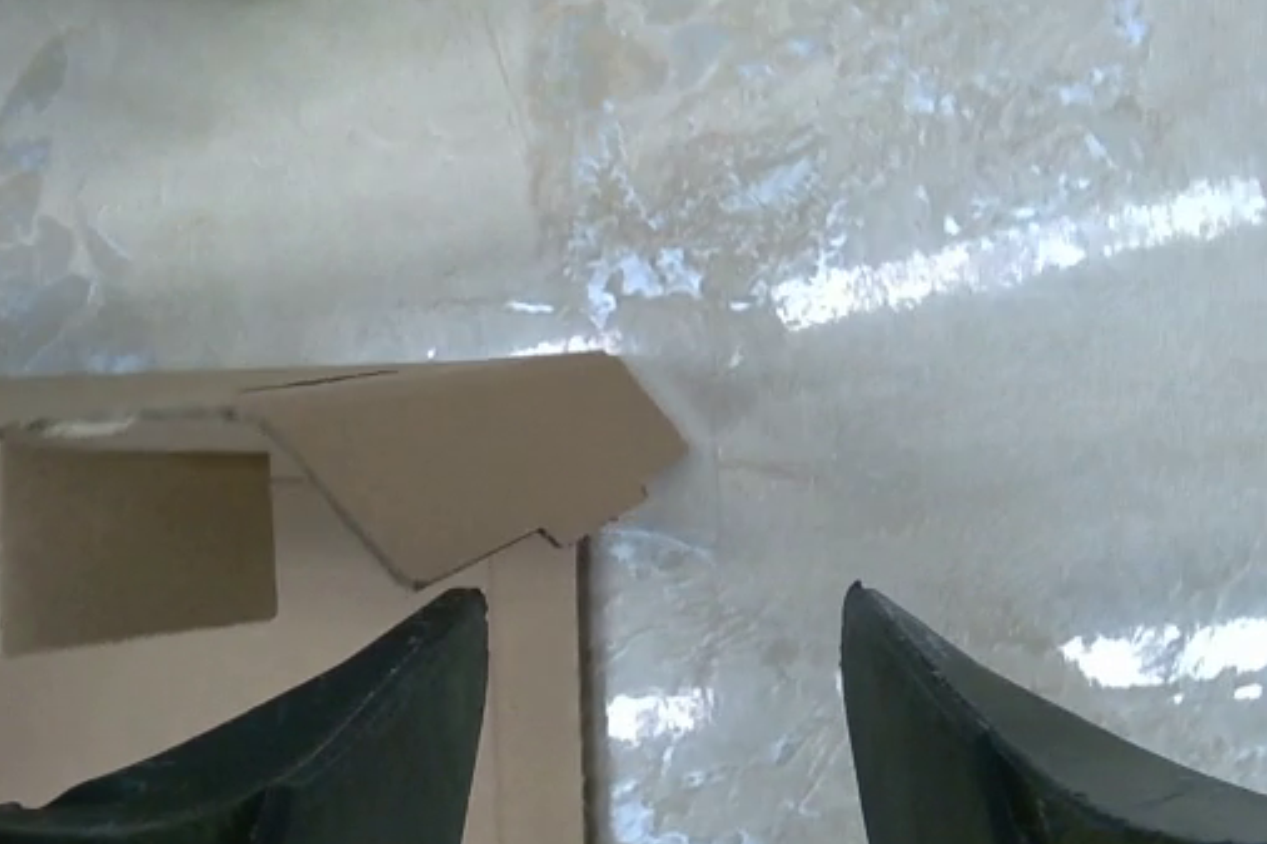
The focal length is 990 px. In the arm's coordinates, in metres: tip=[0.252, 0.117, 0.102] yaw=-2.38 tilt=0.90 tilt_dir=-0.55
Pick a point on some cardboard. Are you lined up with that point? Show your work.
Cardboard: at (411, 482)
Where the gripper would land if lowered straight down: (778, 560)
Offset right in the image ≈ -0.030 m
Offset up in the image ≈ 0.019 m
Image right, in the arm's axes = (cos(yaw), sin(yaw)) = (cos(-2.38), sin(-2.38)) = (-0.724, -0.690)
Image up, in the arm's axes = (-sin(yaw), cos(yaw)) = (0.690, -0.724)
Move = offset right * image right + offset up * image up = -0.030 * (-0.724, -0.690) + 0.019 * (0.690, -0.724) = (0.035, 0.007) m
Goal = tip + move = (0.252, 0.117) + (0.035, 0.007) = (0.287, 0.124) m
Length of the move = sqrt(0.035^2 + 0.007^2) = 0.036 m
Lined up (within 0.02 m)? 0.036 >= 0.02, so no
